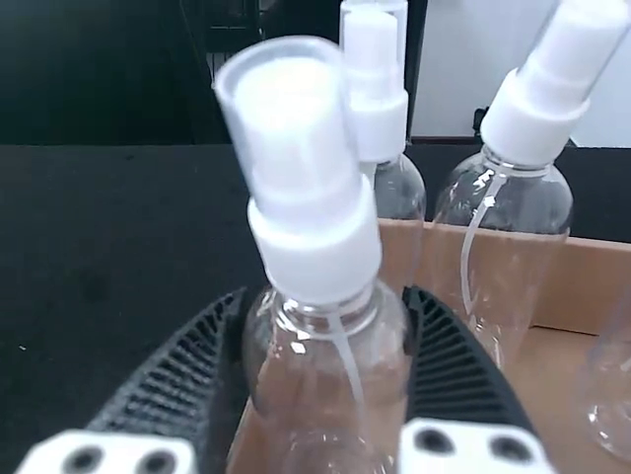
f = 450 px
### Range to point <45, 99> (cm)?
Approx. 59.2 centimeters.

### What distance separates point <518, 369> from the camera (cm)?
Approx. 19.3 centimeters.

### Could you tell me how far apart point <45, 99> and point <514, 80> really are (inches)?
Approx. 24.8 inches.

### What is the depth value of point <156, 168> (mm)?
Approx. 300 millimeters.

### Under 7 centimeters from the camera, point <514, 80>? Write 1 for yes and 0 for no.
0

